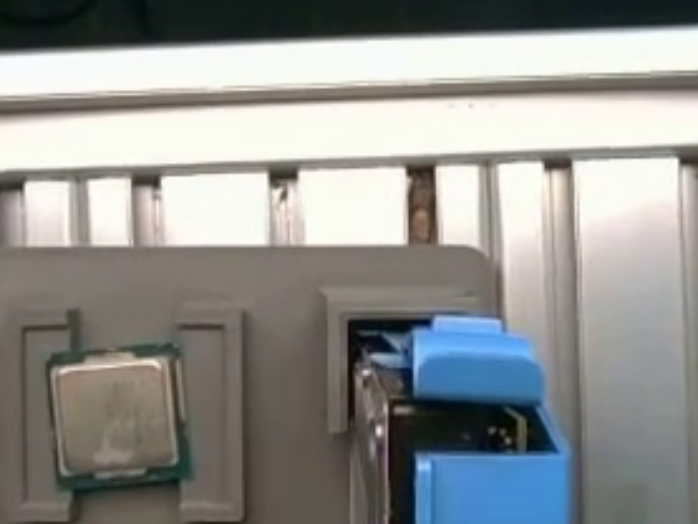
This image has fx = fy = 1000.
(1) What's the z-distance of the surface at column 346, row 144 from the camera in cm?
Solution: 29.2
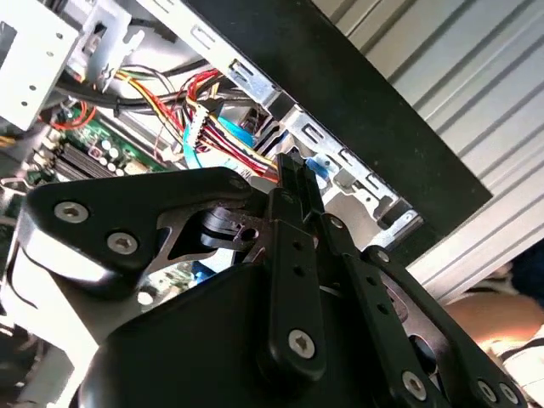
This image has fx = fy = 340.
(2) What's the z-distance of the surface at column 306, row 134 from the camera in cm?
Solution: 17.3
